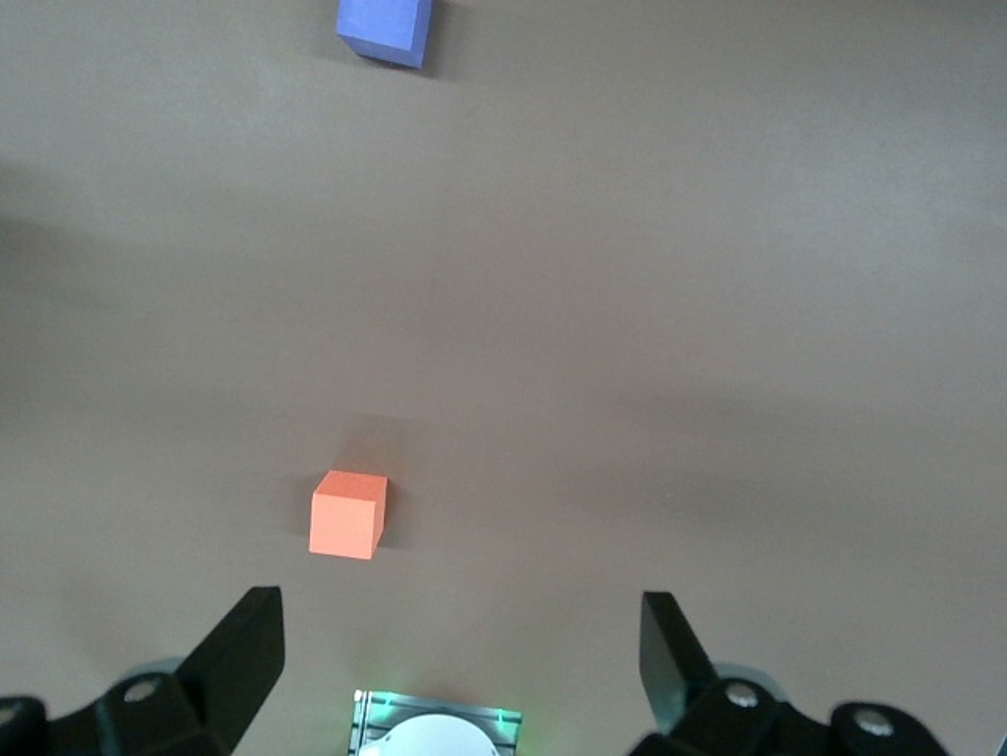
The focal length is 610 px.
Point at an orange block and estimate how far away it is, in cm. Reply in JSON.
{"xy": [348, 503], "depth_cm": 57.4}
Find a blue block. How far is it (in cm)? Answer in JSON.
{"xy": [386, 30], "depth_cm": 47.4}
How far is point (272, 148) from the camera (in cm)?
55.0
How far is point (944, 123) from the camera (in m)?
0.548
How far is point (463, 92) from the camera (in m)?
0.539
